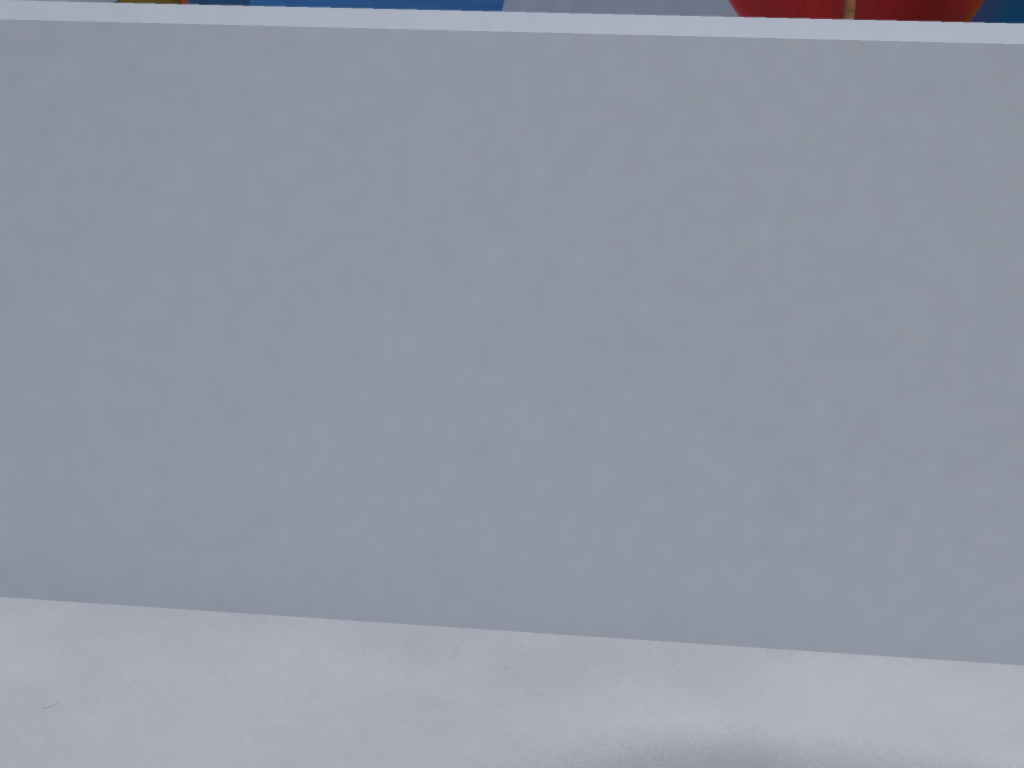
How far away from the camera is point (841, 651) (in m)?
0.531

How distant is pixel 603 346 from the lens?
1.698 ft

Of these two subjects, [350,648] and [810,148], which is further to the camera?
[350,648]

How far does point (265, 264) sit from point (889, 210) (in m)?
0.117

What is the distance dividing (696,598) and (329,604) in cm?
7.3

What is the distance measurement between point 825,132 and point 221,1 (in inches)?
10.43

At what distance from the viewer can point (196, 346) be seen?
53.4 cm

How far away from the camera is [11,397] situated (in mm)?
547

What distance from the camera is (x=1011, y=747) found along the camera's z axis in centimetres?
49.7

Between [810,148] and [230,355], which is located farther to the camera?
[230,355]

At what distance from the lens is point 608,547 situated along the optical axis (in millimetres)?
533

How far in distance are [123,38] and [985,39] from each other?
156 millimetres

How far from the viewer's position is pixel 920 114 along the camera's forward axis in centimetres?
48.9

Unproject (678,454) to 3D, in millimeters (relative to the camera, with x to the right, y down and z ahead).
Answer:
(31, 13, 523)

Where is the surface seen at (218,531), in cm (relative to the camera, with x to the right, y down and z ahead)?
(-5.8, 2.9, 54.9)

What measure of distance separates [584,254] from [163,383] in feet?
0.290

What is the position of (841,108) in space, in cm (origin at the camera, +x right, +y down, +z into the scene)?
(5.8, -4.8, 49.1)

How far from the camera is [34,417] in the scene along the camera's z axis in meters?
0.547

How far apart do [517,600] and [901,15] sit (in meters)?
0.171

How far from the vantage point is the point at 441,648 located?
21.19 inches
